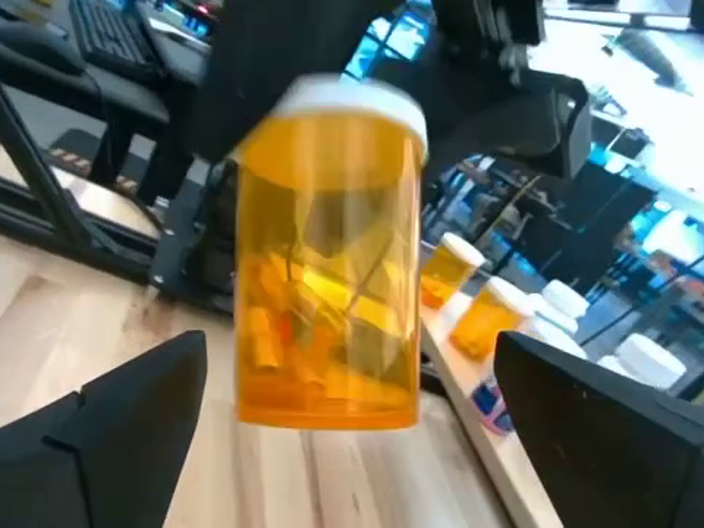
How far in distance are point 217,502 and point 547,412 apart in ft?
1.047

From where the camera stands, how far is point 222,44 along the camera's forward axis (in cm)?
9.4

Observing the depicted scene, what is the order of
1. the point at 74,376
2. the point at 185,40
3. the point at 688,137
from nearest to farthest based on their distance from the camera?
the point at 74,376 < the point at 185,40 < the point at 688,137

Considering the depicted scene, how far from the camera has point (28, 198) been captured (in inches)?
18.09

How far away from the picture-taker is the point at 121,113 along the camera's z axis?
0.738 meters

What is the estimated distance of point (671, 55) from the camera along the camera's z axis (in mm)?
4499

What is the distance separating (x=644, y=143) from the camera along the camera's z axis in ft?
15.498

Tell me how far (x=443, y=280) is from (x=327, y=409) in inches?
15.99

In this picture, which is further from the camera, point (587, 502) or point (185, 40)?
point (185, 40)

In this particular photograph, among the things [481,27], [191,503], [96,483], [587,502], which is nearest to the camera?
[96,483]

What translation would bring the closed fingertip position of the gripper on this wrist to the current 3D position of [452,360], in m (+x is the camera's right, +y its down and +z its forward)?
(0.083, 0.062, 0.300)

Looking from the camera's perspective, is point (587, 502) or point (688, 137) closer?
point (587, 502)

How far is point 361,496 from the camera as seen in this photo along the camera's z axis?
0.427m

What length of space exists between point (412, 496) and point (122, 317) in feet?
1.079

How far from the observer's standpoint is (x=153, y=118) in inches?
29.98

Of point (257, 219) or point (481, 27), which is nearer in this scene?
point (257, 219)

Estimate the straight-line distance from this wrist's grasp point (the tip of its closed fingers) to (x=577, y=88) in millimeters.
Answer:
117

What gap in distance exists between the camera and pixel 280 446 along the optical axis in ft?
1.377

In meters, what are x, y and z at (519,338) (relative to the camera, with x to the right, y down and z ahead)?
(0.035, 0.016, 0.103)

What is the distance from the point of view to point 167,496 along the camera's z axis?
8.4 cm

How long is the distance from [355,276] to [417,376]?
0.025 m

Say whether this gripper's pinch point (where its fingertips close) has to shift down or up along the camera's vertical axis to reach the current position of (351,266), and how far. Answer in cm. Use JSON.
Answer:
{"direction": "up", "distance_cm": 1.8}

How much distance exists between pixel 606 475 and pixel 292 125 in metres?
0.079

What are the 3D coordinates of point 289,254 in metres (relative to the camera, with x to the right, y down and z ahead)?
(-0.012, -0.002, 0.089)

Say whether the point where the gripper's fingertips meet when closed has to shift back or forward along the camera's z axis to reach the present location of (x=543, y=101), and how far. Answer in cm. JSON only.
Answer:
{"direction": "forward", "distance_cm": 2.6}

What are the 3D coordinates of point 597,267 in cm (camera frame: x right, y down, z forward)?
(201.2, 3.0, 407.7)

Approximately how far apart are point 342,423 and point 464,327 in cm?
36.3
